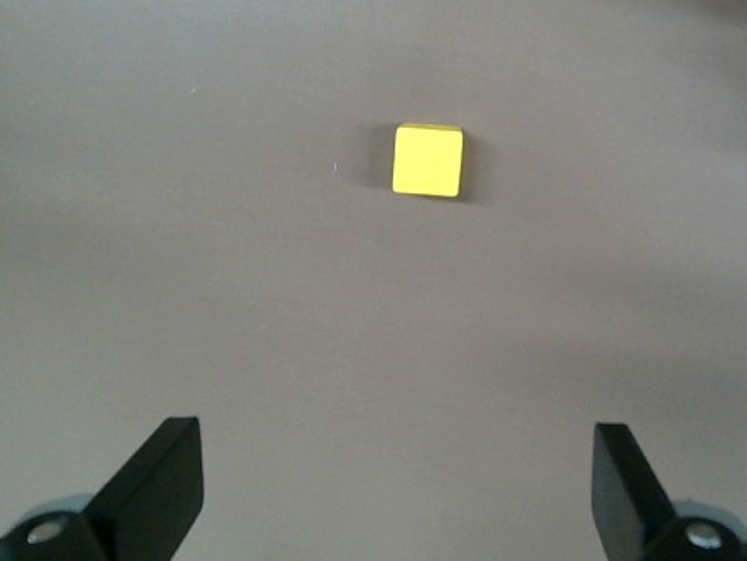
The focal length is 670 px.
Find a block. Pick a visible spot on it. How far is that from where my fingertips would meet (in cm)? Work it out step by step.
Where the fingertips would meet: at (403, 439), depth: about 16.4 cm
Block: at (428, 161), depth: about 49.6 cm
Ahead = object depth - fingertip depth = 49.6 - 16.4 = 33.2 cm
Right of the fingertips: about -0.3 cm
Down from the fingertips: about -8.5 cm
Straight-line distance = sqrt(ahead^2 + right^2 + down^2) = sqrt(33.2^2 + (-0.3)^2 + (-8.5)^2) = 34.3 cm
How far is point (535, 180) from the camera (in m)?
0.549
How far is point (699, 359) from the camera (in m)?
0.573
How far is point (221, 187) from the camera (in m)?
0.556
